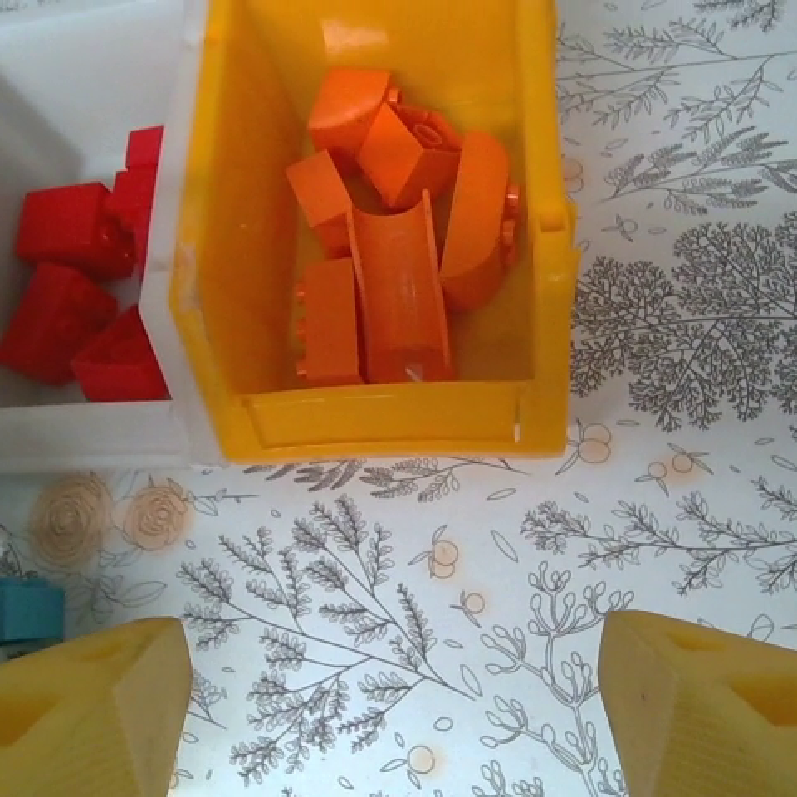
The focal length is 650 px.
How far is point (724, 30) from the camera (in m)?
0.277
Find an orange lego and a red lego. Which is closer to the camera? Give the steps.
Orange lego: at (327, 331), depth ≈ 23.7 cm
Red lego: at (62, 311), depth ≈ 27.0 cm
Depths: 23.7 < 27.0
Closer to the camera: orange lego
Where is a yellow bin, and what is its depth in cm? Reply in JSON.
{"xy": [475, 62], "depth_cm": 26.4}
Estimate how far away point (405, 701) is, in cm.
22.6
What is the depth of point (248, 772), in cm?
23.1
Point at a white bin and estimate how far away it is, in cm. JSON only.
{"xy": [40, 92], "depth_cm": 28.7}
